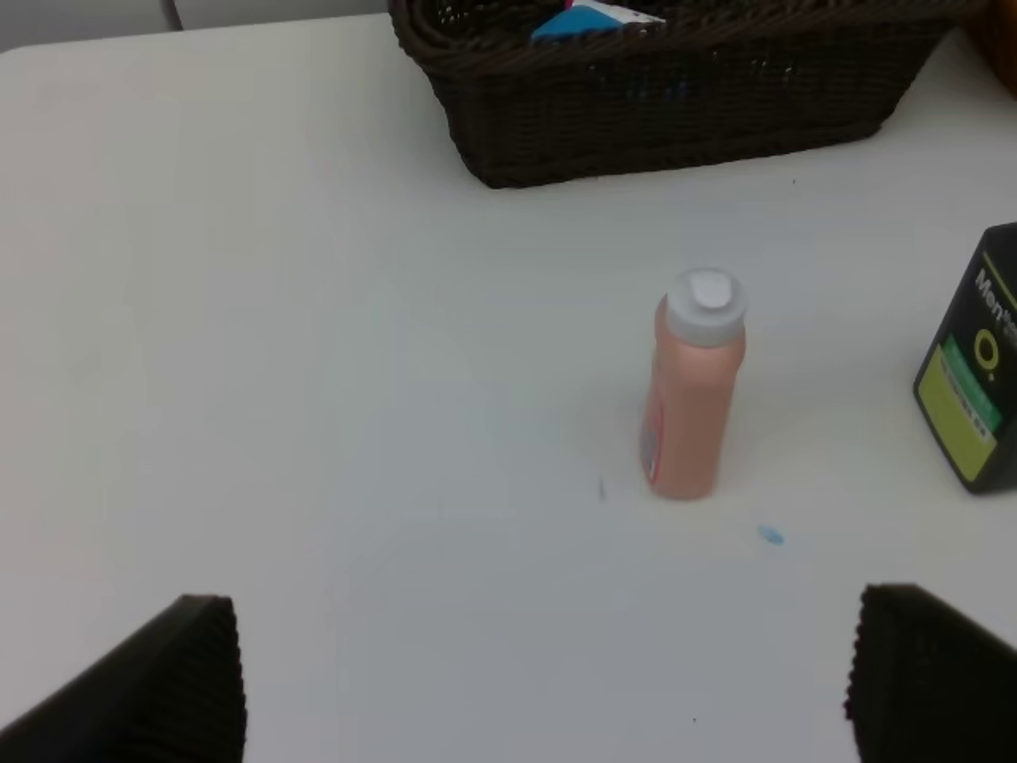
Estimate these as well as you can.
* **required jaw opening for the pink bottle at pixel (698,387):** 3.3 centimeters.
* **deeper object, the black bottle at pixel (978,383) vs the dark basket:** The dark basket.
